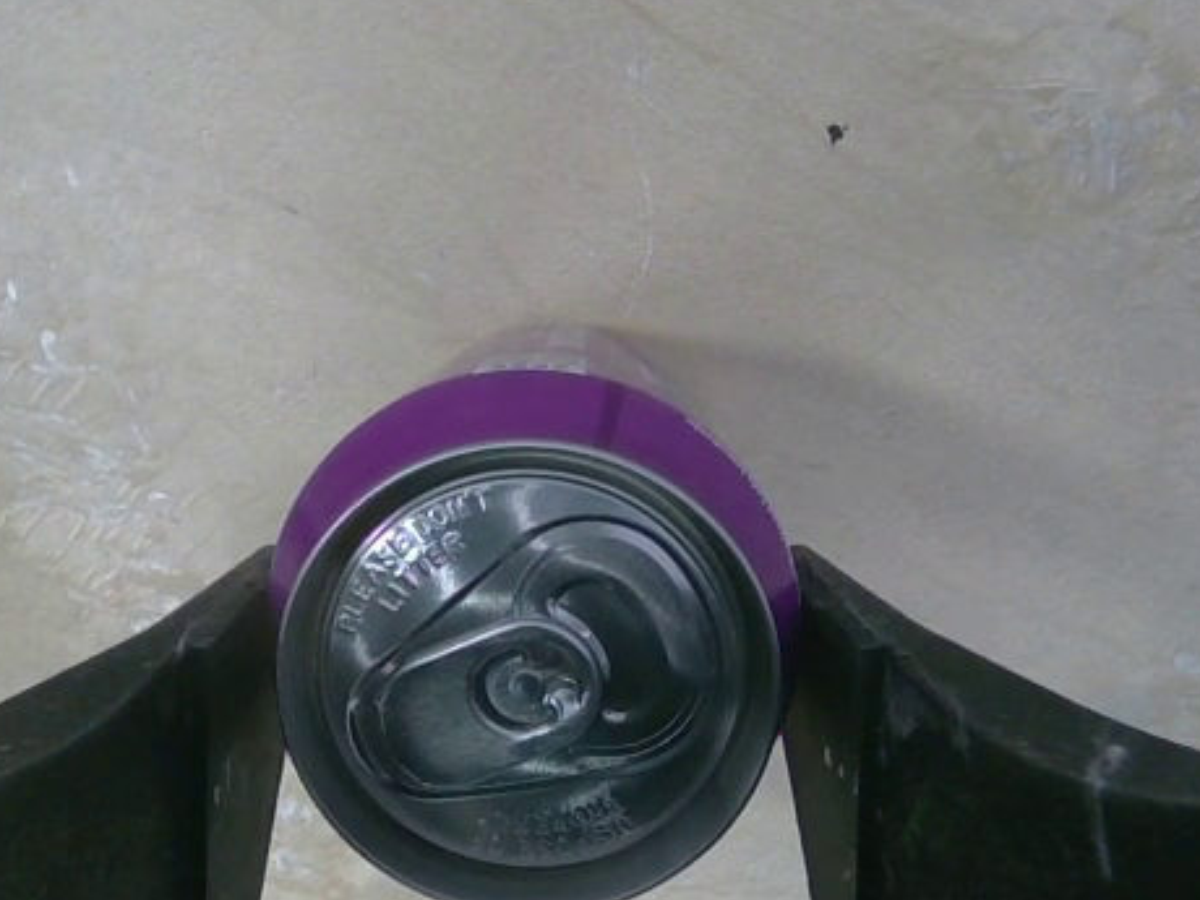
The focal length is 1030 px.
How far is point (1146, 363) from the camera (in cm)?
21.2
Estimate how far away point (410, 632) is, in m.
0.109
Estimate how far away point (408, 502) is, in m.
0.108
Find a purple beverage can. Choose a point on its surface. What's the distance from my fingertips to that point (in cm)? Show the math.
Where the fingertips would meet: pixel (536, 566), depth ~ 15.0 cm
Purple beverage can: pixel (536, 588), depth ~ 10.7 cm
Forward = object depth - fingertip depth = 10.7 - 15.0 = -4.3 cm
Right of the fingertips ~ 0.0 cm
Down from the fingertips ~ -0.2 cm
Straight-line distance = sqrt(forward**2 + right**2 + down**2) = sqrt((-4.3)**2 + 0.0**2 + (-0.2)**2) = 4.3 cm
